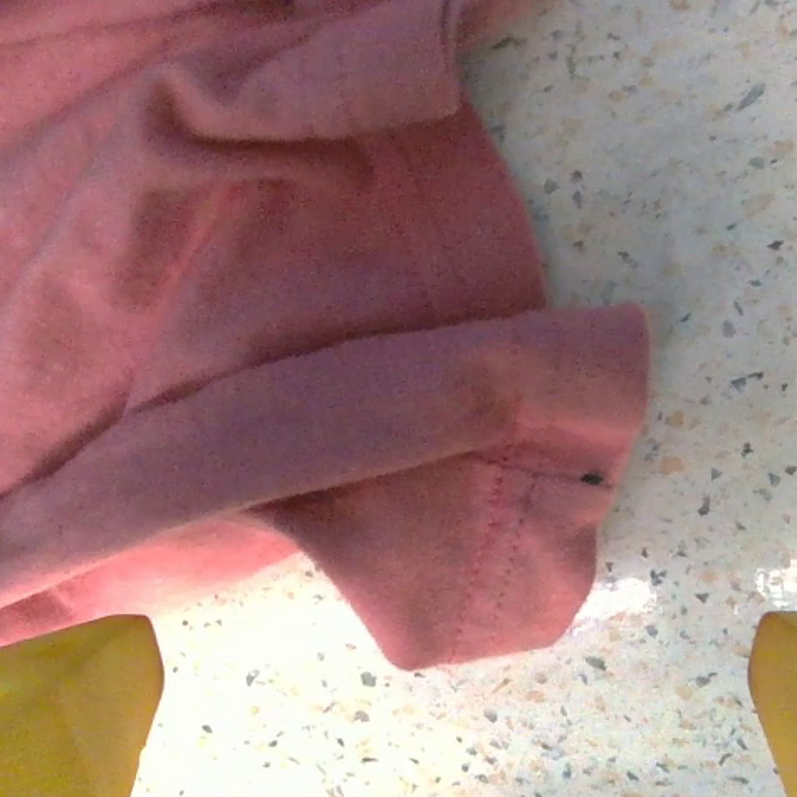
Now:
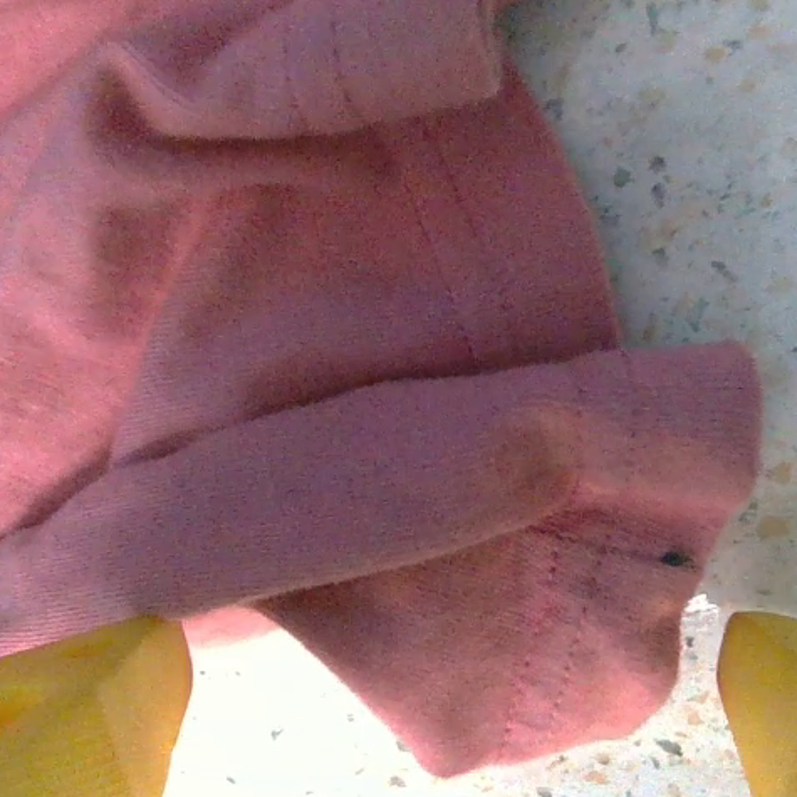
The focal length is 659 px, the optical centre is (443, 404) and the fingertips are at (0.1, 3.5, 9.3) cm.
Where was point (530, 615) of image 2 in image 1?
[478, 530]
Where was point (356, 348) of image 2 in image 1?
[340, 311]
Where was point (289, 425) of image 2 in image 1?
[285, 371]
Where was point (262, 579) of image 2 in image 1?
[265, 487]
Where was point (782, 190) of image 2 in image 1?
[668, 197]
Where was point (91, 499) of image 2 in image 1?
[108, 441]
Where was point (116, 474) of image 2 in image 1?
[132, 418]
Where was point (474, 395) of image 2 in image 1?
[434, 341]
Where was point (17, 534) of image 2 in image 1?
[28, 481]
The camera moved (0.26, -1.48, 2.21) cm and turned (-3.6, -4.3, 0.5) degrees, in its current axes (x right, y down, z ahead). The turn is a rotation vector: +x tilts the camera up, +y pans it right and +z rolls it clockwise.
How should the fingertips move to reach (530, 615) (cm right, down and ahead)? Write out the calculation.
Match in image 1: (478, 530)
Lens distortion: small
Corrected for the turn = (478, 530) rotated by (3.6, 4.3, -0.5) degrees = (528, 488)
Parallax in y = 488 − 615 = -127 px
Pixels from centre = 488 − 404 = 84 px
Depth = (focal length × move down − pixels from centre × move ahead) ÷ parallax = (659 × (-1.48) − 84 × 2.21) ÷ (-127) = (-975.32 − 185.64) ÷ (-127) = -1160.96 ÷ (-127) = 9.1 cm
Right of the camera = (x − centre x) × depth ÷ focal length = (530 − 443) × 9.1 ÷ 659 = 1.2 cm
Down from the camera = (y − centre y) × depth ÷ focal length = (615 − 404) × 9.1 ÷ 659 = 2.9 cm
From the fingertips = (right, down, depth) − fingertips = (1.2, 2.9, 9.1) − (0.1, 3.5, 9.3) = (1.1, -0.6, -0.2) cm
Is that point where the fingertips would close? yes
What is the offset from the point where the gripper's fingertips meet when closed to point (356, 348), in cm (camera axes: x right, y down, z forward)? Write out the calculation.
Match in image 1: (340, 311)
Lens distortion: small
Corrected for the turn = (340, 311) rotated by (3.6, 4.3, -0.5) degrees = (388, 270)
Parallax in y = 270 − 348 = -78 px
Pixels from centre = 270 − 404 = -134 px
Depth = (focal length × move down − pixels from centre × move ahead) ÷ parallax = (659 × (-1.48) − (-134) × 2.21) ÷ (-78) = (-975.32 − (-296.14)) ÷ (-78) = -679.18 ÷ (-78) = 8.7 cm
Right of the camera = (x − centre x) × depth ÷ focal length = (356 − 443) × 8.7 ÷ 659 = -1.1 cm
Down from the camera = (y − centre y) × depth ÷ focal length = (348 − 404) × 8.7 ÷ 659 = -0.7 cm
From the fingertips = (right, down, depth) − fingertips = (-1.1, -0.7, 8.7) − (0.1, 3.5, 9.3) = (-1.2, -4.2, -0.6) cm
Is that point where the fingertips would close? no
